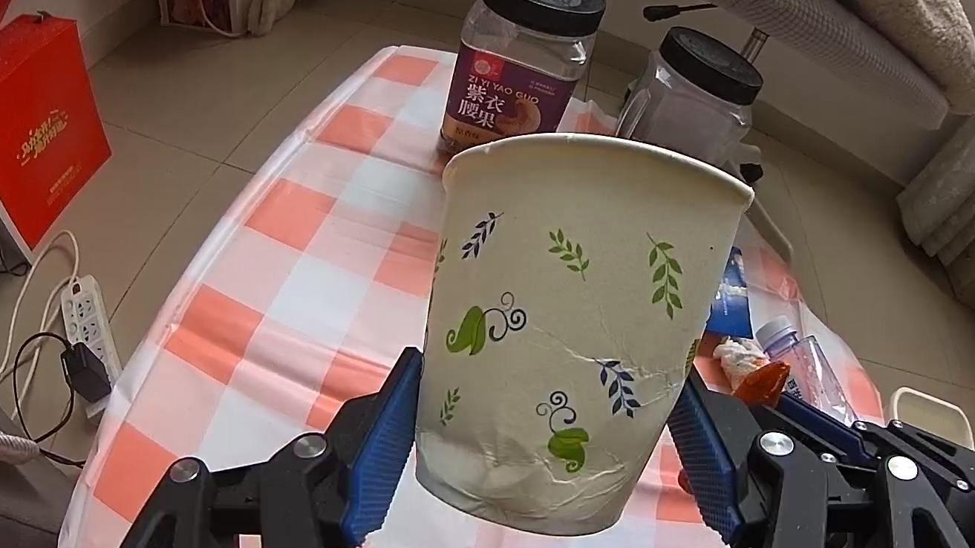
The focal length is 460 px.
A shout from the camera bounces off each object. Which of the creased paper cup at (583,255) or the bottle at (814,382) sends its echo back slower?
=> The bottle.
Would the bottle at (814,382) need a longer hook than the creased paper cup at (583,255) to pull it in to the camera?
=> Yes.
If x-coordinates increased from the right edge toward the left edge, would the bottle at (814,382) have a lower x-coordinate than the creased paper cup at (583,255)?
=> Yes.
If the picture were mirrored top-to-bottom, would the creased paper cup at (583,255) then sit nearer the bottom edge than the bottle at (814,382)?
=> Yes.
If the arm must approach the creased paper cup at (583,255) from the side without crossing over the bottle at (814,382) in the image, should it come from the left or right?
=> Left.
